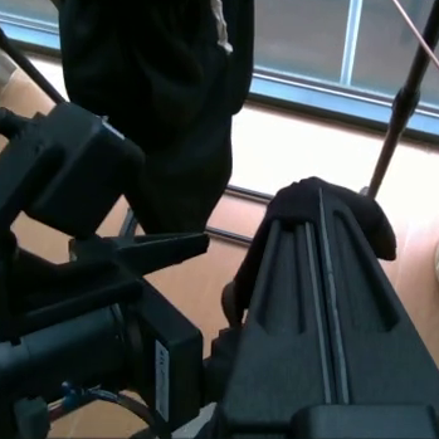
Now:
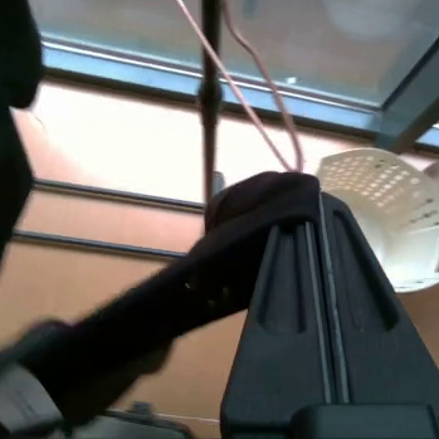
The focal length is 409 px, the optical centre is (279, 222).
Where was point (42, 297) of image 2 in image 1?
[205, 284]
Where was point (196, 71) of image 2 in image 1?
[353, 96]
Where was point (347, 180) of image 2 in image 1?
out of view
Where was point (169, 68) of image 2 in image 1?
[328, 93]
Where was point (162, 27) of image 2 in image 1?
[329, 56]
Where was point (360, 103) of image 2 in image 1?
out of view
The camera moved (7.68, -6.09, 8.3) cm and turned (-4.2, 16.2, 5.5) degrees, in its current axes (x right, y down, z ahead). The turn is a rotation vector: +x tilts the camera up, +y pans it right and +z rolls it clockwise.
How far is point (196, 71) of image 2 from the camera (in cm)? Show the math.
Match in image 1: (353, 96)
Lens distortion: small
Corrected for the turn = (353, 96) rotated by (4.2, -16.2, -5.5) degrees = (223, 62)
Parallax in x = 223 - 196 = 27 px
Pixels from centre = 223 - 279 = -56 px
Depth = (focal length * move right - pixels from centre * move ahead) / parallax = (409 * 7.68 - (-56) * 8.3) / 27 = (3141.12 - (-464.8)) / 27 = 3605.92 / 27 = 133.6 cm
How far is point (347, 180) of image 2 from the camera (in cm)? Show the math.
Match in image 1: out of view, so can't triangulate
Depth ≈ 121.1 cm
